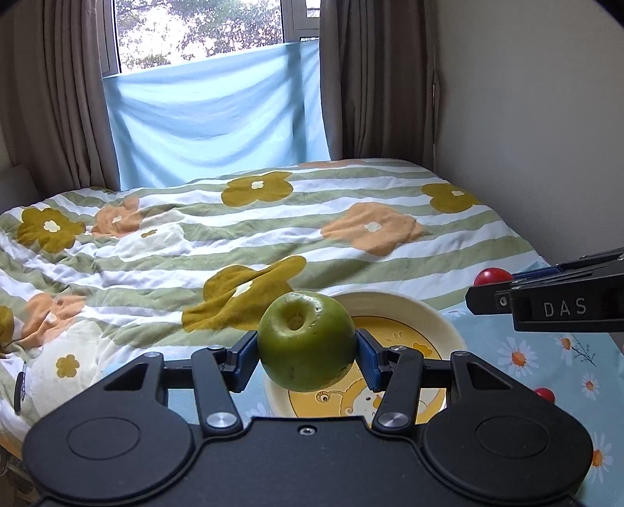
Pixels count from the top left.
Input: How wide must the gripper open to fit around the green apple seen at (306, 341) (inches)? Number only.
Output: 1.8
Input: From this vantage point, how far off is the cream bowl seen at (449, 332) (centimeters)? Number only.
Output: 27.4
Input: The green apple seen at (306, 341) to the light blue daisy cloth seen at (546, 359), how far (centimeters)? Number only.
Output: 33.7
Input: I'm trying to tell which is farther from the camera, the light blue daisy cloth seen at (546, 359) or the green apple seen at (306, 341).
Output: light blue daisy cloth
